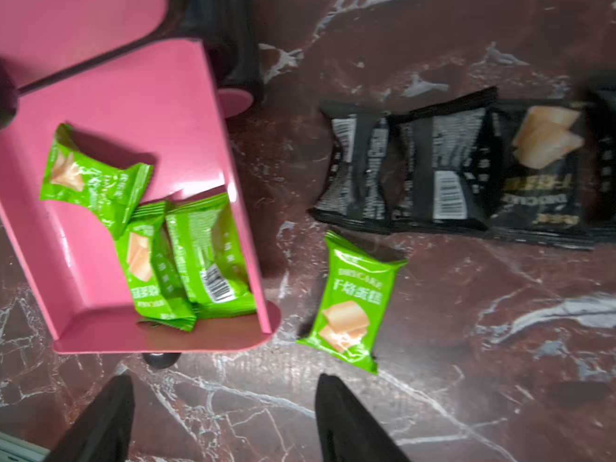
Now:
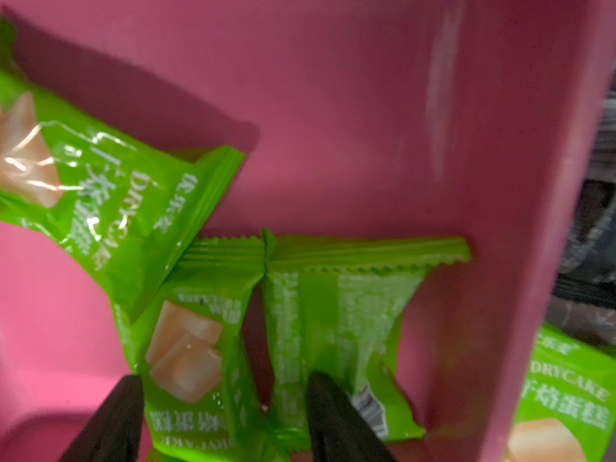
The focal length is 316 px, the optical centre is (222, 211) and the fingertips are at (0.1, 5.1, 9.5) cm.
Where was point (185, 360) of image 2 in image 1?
[141, 260]
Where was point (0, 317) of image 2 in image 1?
[73, 253]
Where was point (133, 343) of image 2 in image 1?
[121, 254]
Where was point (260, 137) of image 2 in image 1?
[160, 159]
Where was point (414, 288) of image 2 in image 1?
[217, 214]
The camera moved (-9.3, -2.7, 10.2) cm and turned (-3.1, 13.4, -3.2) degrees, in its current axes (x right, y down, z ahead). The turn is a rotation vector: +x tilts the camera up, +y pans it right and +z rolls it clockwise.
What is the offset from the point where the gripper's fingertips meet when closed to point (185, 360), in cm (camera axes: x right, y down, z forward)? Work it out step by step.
Match in image 1: (141, 260)
Lens distortion: small
Without the rotation = (141, 260) rotated by (3.1, -13.4, 3.2) degrees = (54, 239)
Disparity in x = 54 - 185 = -131 px
Pixels from centre = 54 - 222 = -168 px
Depth = (focal length · move right - pixels from centre · move ahead) / disparity = (316 · (-9.3) - (-168) · 10.2) / (-131) = (-2938.8 - (-1713.6)) / (-131) = -1225.2 / (-131) = 9.4 cm
Right of the camera ≈ -1.1 cm
Down from the camera ≈ 4.1 cm
Offset = (right, down, depth) - fingertips = (-1.1, 4.1, 9.4) - (0.1, 5.1, 9.5) = (-1.2, -1.0, -0.1) cm
Between the fingers? yes
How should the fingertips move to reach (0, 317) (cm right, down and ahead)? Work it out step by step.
Match in image 1: (73, 253)
Lens distortion: small
Without the rotation = (73, 253) rotated by (3.1, -13.4, 3.2) degrees = (-32, 229)
Disparity in y = 229 - 317 = -88 px
Pixels from centre = 229 - 211 = 18 px
Depth = (focal length · move down - pixels from centre · move ahead) / disparity = (316 · (-2.7) - 18 · 10.2) / (-88) = (-853.2 - 183.6) / (-88) = -1036.8 / (-88) = 11.8 cm
Right of the camera ≈ -8.3 cm
Down from the camera ≈ 3.7 cm
Offset = (right, down, depth) - fingertips = (-8.3, 3.7, 11.8) - (0.1, 5.1, 9.5) = (-8.4, -1.4, 2.3) cm
Between the fingers? no
